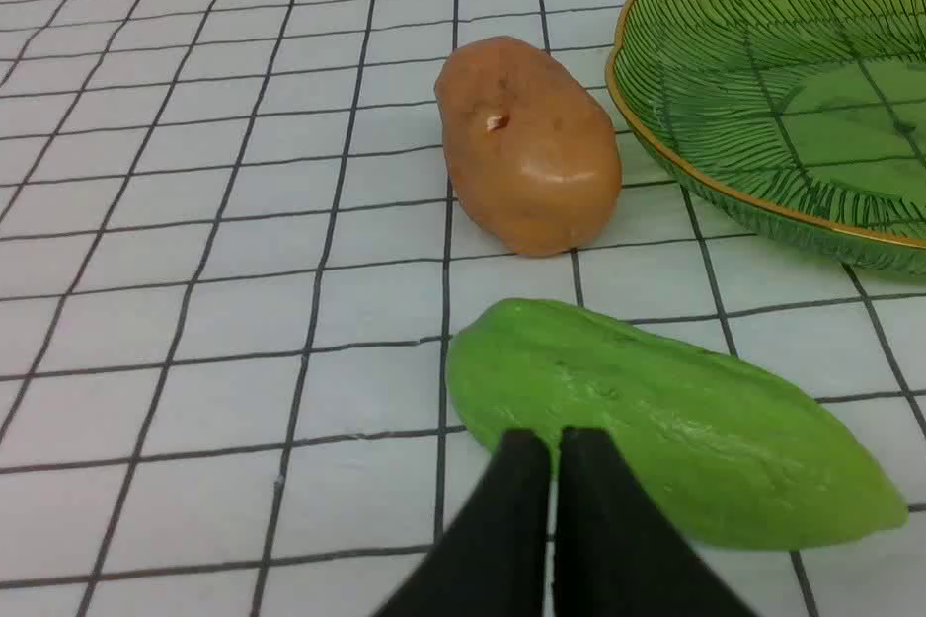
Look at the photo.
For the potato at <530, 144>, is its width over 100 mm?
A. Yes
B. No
B
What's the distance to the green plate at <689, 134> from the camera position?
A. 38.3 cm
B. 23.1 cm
A
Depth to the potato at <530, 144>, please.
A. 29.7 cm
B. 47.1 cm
A
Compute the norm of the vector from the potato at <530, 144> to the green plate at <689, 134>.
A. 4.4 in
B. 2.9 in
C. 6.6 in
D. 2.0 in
A
